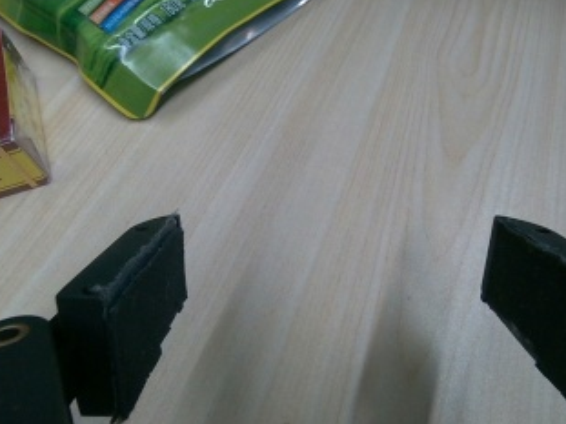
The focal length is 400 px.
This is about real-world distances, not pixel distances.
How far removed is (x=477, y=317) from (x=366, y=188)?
0.057 m

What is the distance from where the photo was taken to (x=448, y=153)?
15.4 centimetres

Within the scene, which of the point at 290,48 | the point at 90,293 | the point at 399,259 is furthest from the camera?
the point at 290,48

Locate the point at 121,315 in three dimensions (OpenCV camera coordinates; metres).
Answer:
(-0.026, 0.017, 0.065)

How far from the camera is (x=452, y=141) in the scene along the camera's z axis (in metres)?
0.157

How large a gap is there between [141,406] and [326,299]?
0.061 meters

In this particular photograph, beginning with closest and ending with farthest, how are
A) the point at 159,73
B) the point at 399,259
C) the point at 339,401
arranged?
1. the point at 339,401
2. the point at 399,259
3. the point at 159,73

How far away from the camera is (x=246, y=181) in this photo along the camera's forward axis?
0.481 feet

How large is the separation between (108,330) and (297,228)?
0.082 m

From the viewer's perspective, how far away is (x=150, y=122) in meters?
0.160

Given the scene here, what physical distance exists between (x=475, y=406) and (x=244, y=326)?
0.071 meters

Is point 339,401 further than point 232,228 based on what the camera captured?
No

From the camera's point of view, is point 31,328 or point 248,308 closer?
point 31,328

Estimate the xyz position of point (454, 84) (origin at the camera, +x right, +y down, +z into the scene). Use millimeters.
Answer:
(76, -57, 172)

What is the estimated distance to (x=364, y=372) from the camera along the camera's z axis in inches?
4.49

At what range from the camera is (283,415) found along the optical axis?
109 millimetres

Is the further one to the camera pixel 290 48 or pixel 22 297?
pixel 290 48

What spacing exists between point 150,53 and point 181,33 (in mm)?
15

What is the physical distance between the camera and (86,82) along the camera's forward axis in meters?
0.171

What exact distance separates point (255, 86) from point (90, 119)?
0.223 feet

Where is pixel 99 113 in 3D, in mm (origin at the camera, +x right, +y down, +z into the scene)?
(-74, -40, 162)

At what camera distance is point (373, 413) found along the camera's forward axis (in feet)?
0.357

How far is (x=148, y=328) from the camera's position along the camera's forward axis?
0.076m
